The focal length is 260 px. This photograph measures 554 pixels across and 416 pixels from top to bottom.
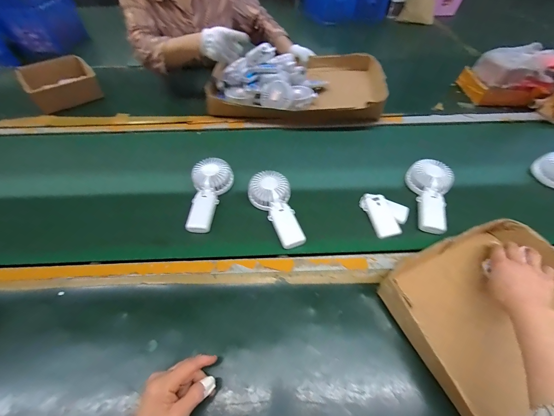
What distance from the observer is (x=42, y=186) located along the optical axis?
88.3 centimetres

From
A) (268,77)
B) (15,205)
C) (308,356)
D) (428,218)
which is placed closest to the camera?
(308,356)

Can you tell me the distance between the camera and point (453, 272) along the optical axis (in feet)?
1.504

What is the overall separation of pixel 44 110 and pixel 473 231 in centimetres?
116.8

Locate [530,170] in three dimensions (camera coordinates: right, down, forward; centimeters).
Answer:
(62.9, -9.3, 63.7)

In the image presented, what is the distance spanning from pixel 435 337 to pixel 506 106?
0.802 m

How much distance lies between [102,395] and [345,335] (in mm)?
363

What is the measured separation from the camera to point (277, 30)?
3.209ft

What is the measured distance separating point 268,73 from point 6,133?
2.590ft

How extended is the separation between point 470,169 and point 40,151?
1.255 meters

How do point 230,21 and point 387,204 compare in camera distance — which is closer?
point 387,204

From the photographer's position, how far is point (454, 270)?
1.512 ft

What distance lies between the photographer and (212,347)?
1.278ft

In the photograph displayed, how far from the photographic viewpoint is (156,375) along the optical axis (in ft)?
1.060

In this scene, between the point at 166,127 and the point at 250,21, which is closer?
the point at 166,127

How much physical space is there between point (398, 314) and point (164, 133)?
2.446 ft

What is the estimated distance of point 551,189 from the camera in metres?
0.603

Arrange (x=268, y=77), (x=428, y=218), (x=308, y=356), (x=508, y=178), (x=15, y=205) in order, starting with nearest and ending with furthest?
(x=308, y=356)
(x=428, y=218)
(x=15, y=205)
(x=508, y=178)
(x=268, y=77)

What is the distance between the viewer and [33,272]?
465mm

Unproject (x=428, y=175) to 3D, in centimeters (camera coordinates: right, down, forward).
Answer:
(33.2, -7.1, 56.0)

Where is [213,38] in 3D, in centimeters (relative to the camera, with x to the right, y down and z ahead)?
(-17.1, -45.8, 69.1)

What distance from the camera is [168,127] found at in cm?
75.0

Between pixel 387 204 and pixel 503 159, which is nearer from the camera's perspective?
pixel 387 204
